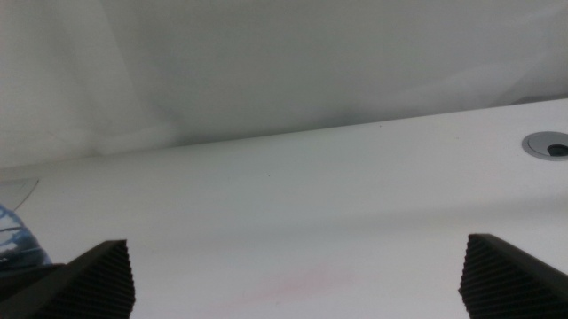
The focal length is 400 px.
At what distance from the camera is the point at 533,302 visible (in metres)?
0.088

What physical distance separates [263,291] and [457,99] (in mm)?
376

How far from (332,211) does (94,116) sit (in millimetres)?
383

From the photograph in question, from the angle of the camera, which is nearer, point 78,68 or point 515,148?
point 515,148

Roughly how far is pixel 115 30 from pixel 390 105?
1.208ft

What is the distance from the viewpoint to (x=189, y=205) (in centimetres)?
46.6

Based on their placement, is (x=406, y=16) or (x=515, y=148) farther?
(x=406, y=16)

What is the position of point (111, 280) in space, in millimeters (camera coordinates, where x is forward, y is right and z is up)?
(108, -45, -32)

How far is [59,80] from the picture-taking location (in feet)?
1.801

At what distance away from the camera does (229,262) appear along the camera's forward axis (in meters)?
0.375

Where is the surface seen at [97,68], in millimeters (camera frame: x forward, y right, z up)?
(536, -241, 124)

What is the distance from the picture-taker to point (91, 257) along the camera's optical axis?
0.103 m

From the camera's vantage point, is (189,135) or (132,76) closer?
(132,76)

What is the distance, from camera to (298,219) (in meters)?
0.406

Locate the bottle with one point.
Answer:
[13,238]

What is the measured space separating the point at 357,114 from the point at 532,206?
25.1cm

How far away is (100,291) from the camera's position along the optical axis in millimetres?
103

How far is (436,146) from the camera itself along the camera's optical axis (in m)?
0.465
